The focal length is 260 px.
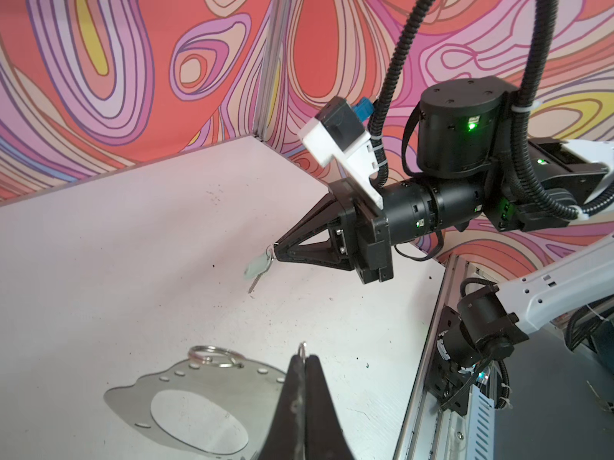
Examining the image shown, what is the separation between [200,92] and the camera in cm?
67.3

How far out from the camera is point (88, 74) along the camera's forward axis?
469mm

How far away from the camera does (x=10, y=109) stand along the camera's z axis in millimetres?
412

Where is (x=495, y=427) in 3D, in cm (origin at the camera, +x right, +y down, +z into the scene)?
(30.8, 30.1, 42.8)

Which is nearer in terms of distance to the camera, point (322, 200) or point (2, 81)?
point (322, 200)

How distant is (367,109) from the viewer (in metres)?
0.208

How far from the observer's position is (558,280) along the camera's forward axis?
1.166 ft

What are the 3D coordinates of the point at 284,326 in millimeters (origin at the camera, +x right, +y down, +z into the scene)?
(-38, 152, 437)

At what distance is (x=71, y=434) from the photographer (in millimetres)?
279

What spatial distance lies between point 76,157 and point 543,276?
2.778 feet

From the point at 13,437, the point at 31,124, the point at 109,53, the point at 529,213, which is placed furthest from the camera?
the point at 109,53

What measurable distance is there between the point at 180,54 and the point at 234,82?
0.182m

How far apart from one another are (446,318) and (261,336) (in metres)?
0.391

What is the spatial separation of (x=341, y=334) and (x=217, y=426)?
0.744 feet

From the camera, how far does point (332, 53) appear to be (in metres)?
0.695

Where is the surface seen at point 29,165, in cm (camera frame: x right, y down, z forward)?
(-51.2, -11.2, 46.6)

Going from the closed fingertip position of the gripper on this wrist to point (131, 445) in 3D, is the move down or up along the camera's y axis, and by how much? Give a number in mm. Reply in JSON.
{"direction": "down", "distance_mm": 175}

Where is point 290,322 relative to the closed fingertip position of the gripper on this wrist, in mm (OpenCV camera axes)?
(-26, 98, 350)

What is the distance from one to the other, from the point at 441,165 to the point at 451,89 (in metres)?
0.057

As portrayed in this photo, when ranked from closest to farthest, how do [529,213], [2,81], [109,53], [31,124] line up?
1. [529,213]
2. [2,81]
3. [31,124]
4. [109,53]

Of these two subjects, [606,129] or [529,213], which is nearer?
[529,213]

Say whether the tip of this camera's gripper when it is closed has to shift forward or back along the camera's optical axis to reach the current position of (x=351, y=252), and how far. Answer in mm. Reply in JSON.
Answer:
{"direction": "forward", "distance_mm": 153}

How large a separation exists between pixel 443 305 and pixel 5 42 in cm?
88.6

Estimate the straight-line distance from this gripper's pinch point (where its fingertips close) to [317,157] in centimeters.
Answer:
15.6

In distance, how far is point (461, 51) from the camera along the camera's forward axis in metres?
0.546

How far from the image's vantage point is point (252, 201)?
639mm

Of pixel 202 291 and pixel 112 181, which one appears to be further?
pixel 112 181
